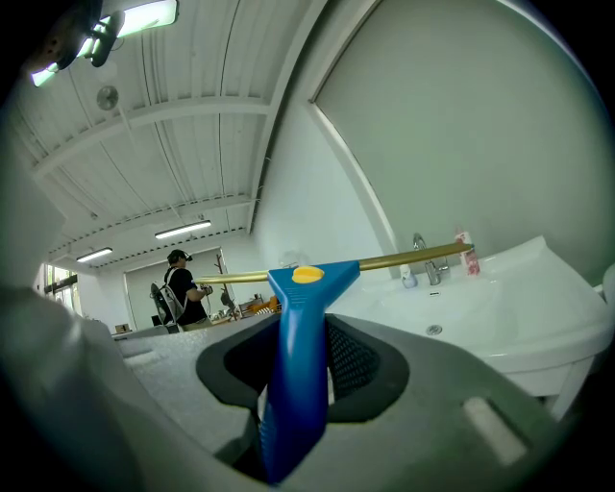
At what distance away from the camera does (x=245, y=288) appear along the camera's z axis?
3.936 m

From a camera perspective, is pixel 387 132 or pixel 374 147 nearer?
pixel 387 132

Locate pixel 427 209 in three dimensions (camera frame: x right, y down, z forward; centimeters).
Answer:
(67.0, -20.1, 65.9)

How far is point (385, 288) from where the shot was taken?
2.659ft

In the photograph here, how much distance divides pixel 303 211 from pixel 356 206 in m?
0.695

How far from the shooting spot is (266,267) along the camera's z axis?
3.729 meters

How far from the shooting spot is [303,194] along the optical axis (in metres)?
1.414

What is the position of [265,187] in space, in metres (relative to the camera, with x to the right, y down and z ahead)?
(-0.695, -0.974, 2.322)

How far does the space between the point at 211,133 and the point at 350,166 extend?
163.4 centimetres

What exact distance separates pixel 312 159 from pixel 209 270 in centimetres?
420.0

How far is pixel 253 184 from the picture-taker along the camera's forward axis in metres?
2.275

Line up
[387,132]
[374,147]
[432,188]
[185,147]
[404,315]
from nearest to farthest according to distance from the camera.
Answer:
[404,315] → [432,188] → [387,132] → [374,147] → [185,147]

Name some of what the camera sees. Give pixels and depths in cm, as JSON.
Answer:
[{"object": "blue handle", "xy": [296, 365], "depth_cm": 6.5}]

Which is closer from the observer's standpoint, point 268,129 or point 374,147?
point 374,147

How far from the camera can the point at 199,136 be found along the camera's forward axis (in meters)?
1.223

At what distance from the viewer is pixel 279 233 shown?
228.4 cm

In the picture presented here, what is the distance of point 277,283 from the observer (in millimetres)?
118

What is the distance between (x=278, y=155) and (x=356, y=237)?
1478 millimetres
